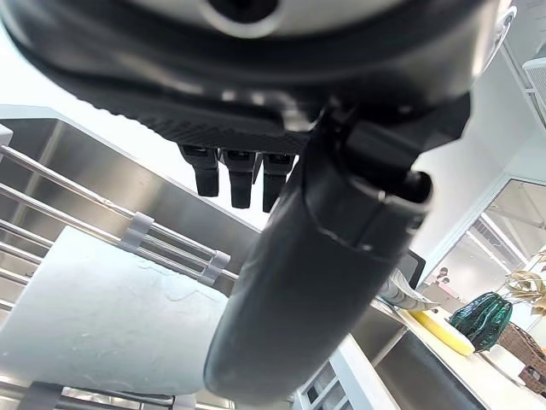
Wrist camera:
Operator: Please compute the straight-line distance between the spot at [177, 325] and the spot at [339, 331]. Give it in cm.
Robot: 12.1 cm
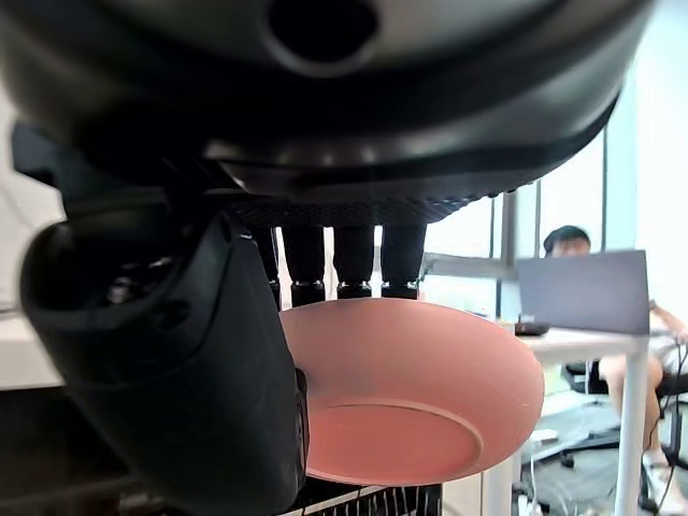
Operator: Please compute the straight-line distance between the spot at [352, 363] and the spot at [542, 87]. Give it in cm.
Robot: 8.4 cm
